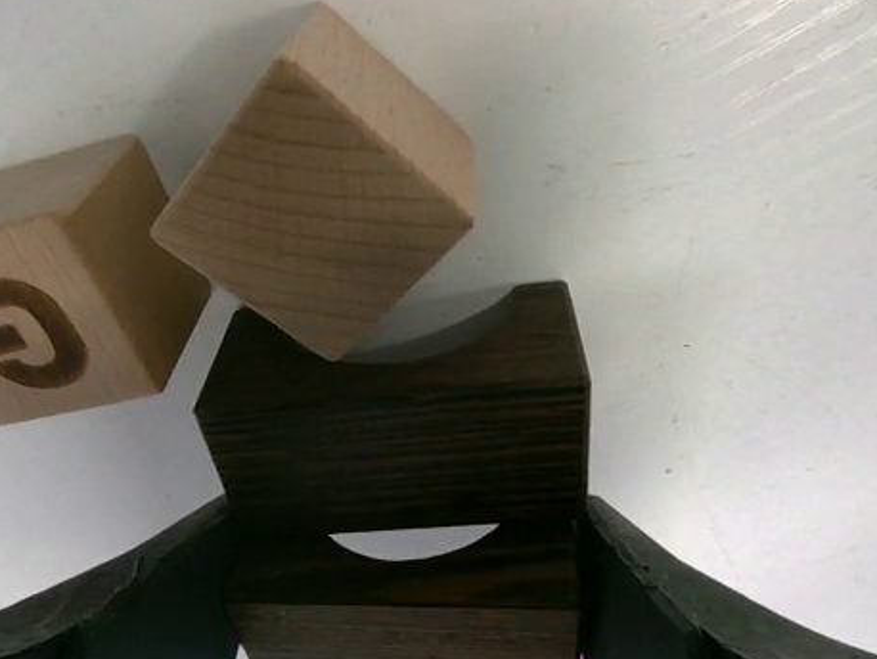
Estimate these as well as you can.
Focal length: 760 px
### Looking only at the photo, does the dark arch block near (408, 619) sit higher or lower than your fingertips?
Lower.

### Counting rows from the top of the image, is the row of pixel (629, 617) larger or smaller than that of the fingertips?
Larger.

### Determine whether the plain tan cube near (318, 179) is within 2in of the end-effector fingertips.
No.

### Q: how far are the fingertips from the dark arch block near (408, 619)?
Approx. 3.3cm.

